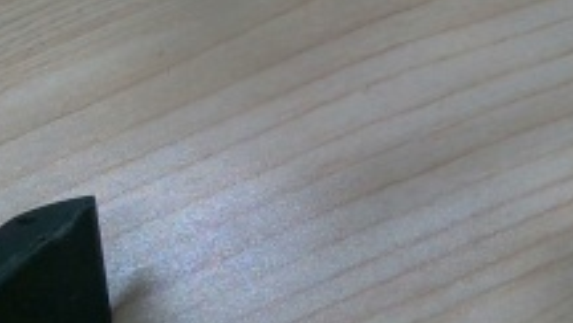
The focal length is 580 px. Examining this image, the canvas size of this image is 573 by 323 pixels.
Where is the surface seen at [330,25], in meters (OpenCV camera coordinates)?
(0.013, -0.039, 0.165)

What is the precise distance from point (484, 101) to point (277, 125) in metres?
0.06

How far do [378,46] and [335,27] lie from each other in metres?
0.01

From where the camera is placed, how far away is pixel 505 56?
15.7 cm

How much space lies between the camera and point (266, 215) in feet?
0.45

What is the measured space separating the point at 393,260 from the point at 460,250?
0.62 inches

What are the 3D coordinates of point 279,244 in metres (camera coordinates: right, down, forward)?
(-0.001, 0.020, 0.134)

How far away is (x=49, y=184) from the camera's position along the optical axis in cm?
14.4

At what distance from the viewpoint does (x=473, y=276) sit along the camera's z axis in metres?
0.13

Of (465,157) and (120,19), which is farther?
(120,19)

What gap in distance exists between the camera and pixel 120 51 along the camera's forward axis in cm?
16.3

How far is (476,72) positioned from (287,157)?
0.187 ft

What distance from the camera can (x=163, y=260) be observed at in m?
0.13

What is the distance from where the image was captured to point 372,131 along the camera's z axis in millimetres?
147

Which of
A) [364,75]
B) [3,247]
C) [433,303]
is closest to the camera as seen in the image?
[3,247]

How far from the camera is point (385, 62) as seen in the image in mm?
158

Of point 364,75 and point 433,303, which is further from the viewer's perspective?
point 364,75

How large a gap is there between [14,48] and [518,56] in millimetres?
139

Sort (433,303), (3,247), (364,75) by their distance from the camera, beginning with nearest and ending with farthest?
(3,247) < (433,303) < (364,75)

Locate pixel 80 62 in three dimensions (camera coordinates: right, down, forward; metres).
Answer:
(-0.056, -0.027, 0.161)

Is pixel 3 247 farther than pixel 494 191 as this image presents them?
No

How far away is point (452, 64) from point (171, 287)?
0.09m

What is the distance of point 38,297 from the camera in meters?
0.08
